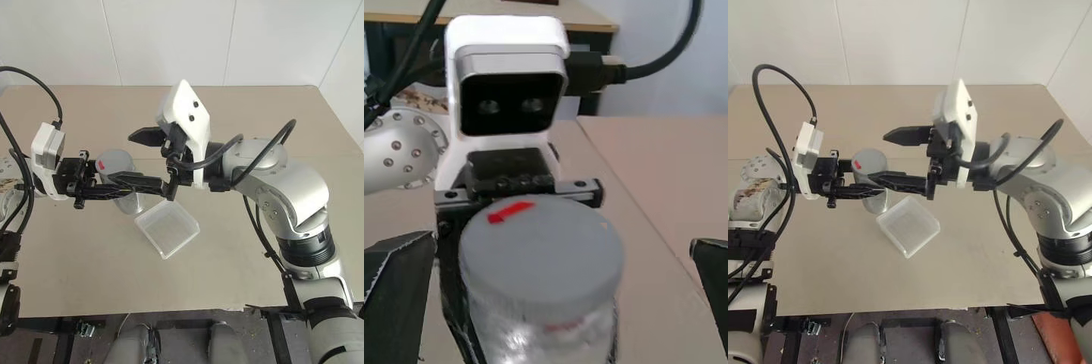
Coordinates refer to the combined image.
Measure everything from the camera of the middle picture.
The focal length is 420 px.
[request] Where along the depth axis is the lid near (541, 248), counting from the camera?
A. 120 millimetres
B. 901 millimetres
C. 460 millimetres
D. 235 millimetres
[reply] A
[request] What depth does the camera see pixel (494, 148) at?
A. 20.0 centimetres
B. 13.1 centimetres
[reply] A
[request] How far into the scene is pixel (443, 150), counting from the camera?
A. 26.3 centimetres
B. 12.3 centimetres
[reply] A
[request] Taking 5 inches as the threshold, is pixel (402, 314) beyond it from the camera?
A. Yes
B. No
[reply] B
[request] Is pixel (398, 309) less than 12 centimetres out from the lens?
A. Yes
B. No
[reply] A
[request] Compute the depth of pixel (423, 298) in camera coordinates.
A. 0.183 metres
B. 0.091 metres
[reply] B
